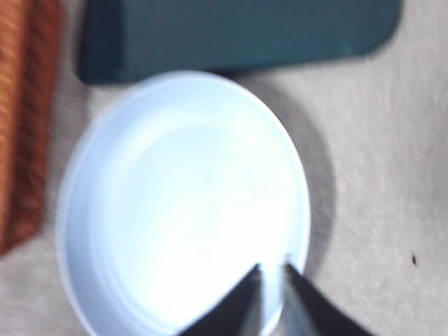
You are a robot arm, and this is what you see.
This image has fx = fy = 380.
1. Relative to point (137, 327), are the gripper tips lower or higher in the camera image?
In the camera image, the gripper tips appear higher than point (137, 327).
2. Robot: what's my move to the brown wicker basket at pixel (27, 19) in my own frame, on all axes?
Expressed in the hand's own frame, the displacement to the brown wicker basket at pixel (27, 19) is 7.5 in left, 3.7 in up and 8.8 in forward.
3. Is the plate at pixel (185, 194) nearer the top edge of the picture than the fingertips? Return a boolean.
True.
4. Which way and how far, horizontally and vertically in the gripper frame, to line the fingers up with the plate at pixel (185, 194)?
The sideways and vertical offset from the gripper's axis to the plate at pixel (185, 194) is 2.5 in left and 1.0 in down.
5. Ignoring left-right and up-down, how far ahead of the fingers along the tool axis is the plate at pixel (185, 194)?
The along-axis distance from the fingertips to the plate at pixel (185, 194) works out to 6.0 in.
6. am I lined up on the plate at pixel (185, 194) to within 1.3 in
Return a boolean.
False
